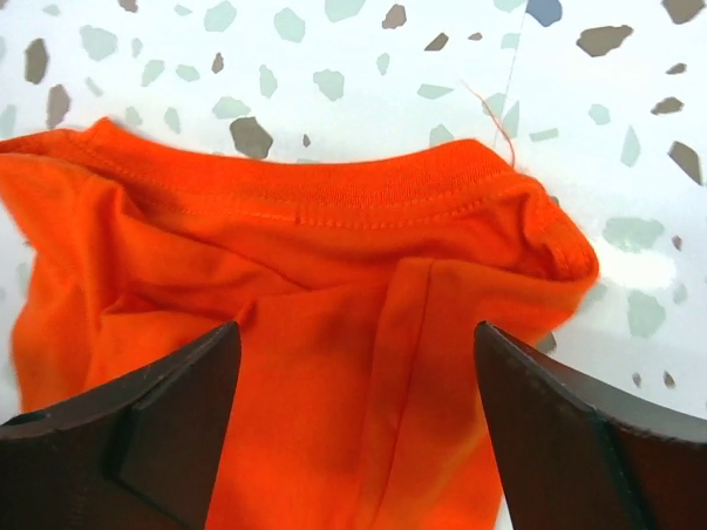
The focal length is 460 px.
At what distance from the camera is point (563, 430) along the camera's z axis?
8.1 centimetres

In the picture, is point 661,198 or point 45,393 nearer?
point 661,198

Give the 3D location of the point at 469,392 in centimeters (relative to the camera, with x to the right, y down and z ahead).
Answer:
(4.3, 4.7, 16.7)

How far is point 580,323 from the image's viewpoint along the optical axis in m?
0.185

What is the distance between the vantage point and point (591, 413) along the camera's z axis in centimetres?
7.5

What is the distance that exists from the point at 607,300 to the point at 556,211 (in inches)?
1.73

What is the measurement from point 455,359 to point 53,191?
0.167m

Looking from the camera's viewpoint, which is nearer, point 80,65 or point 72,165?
point 72,165

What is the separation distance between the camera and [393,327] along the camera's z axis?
172mm

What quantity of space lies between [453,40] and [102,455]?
0.605ft

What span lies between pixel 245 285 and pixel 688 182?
7.15 inches

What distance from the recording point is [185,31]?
0.673ft

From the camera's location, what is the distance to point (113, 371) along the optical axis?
181 mm

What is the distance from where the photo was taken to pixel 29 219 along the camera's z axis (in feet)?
0.631

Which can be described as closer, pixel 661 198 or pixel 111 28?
pixel 661 198

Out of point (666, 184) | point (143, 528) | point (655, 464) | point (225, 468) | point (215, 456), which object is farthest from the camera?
point (225, 468)

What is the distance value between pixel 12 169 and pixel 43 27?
0.080 m

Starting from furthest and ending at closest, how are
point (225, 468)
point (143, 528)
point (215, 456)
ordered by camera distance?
point (225, 468) > point (215, 456) > point (143, 528)

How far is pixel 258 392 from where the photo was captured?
199mm

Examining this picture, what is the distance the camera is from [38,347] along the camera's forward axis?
205mm

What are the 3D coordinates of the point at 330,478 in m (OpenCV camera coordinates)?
(-0.010, 0.091, 0.194)

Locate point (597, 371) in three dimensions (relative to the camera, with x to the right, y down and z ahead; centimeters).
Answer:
(10.0, 4.3, 18.5)

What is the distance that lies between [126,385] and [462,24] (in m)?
0.176
